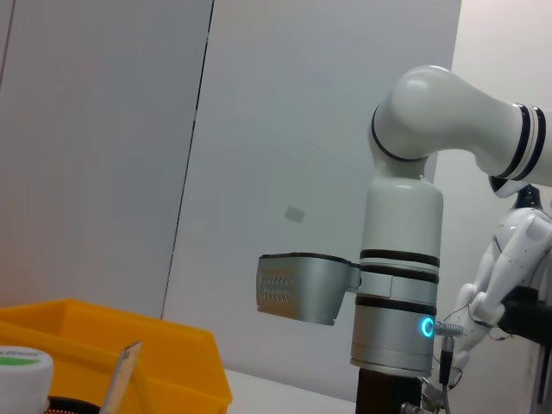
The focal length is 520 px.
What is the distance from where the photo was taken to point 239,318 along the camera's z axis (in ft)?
2.756

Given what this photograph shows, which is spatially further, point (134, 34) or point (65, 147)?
point (134, 34)

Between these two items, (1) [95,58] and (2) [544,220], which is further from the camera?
(2) [544,220]

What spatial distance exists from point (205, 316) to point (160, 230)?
0.159 m

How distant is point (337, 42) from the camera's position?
32.74 inches

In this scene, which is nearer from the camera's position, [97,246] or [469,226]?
[97,246]

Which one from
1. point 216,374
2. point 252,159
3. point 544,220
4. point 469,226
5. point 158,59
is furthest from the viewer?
point 469,226

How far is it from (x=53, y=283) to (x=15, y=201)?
4.60 inches

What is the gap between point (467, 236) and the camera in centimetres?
219.3

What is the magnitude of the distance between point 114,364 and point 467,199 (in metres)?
2.017

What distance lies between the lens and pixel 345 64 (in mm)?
827

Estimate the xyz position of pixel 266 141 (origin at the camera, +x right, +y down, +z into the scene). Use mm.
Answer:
(-5, -111, 848)

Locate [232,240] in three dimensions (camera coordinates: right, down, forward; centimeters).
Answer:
(-6.1, 5.0, 85.0)

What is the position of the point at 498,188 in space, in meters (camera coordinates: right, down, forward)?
(0.830, -0.076, 1.924)

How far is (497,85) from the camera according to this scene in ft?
7.151

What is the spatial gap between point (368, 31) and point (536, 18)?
1.690m

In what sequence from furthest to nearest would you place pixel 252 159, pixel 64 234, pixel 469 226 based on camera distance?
1. pixel 469 226
2. pixel 252 159
3. pixel 64 234

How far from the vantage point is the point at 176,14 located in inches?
30.57

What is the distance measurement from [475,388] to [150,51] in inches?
77.31

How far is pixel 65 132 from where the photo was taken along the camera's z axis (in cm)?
59.1

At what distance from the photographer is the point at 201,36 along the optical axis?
860mm

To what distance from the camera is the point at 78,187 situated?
62.6cm

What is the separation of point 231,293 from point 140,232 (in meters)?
0.181
